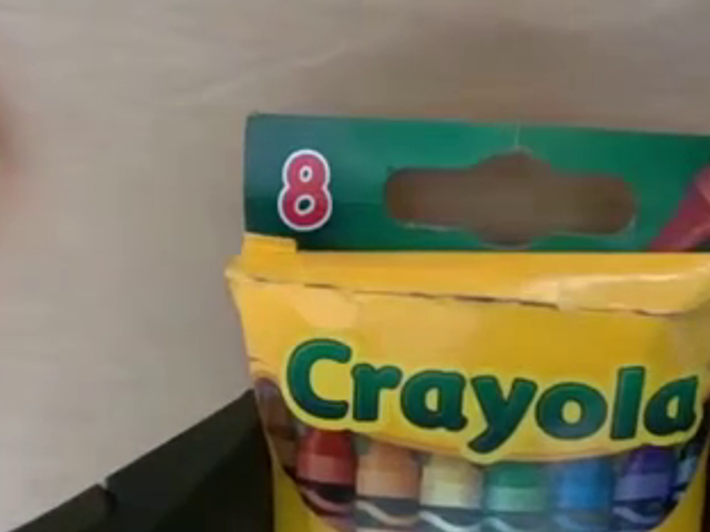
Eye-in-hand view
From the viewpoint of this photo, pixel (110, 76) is 0.108 meters away.
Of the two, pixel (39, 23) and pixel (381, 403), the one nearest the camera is pixel (381, 403).
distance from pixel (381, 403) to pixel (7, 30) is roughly 0.073 meters
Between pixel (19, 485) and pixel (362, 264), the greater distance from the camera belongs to pixel (19, 485).
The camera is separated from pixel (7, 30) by 0.108 meters.
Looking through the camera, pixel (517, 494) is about 0.084 meters away.
